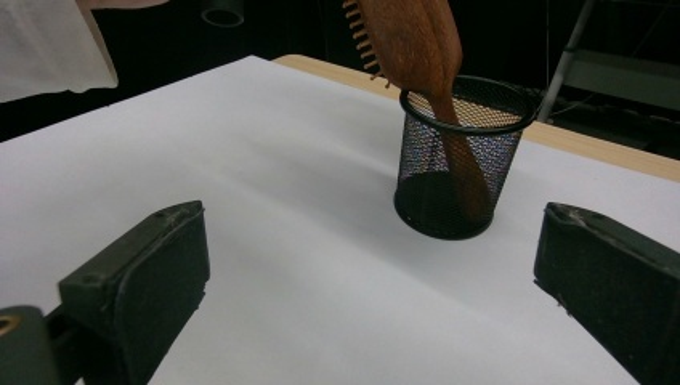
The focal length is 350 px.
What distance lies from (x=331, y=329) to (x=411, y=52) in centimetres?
18.9

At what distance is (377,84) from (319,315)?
412 mm

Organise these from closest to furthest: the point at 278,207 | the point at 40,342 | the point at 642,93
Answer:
the point at 40,342 → the point at 278,207 → the point at 642,93

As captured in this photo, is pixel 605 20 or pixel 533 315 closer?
pixel 533 315

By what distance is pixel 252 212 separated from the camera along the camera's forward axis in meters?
0.297

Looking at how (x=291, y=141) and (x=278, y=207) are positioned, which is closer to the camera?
(x=278, y=207)

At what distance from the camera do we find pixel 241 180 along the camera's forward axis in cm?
33.1

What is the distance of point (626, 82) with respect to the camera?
1.328 m

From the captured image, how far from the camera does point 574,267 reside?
7.6cm

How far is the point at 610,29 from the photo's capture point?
147.5 centimetres

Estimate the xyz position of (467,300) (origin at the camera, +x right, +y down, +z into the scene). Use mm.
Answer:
(84, 72, 229)

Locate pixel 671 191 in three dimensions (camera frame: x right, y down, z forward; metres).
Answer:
(0.296, 0.000, 0.309)

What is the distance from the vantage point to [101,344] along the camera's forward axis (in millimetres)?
52

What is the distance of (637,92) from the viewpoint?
4.341 ft

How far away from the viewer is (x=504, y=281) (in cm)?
24.0

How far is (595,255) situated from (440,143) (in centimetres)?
15.8

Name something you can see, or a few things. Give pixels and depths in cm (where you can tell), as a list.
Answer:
- white table [265,199]: 30.9 cm
- black mesh cup [457,158]

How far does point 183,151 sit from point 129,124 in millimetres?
103
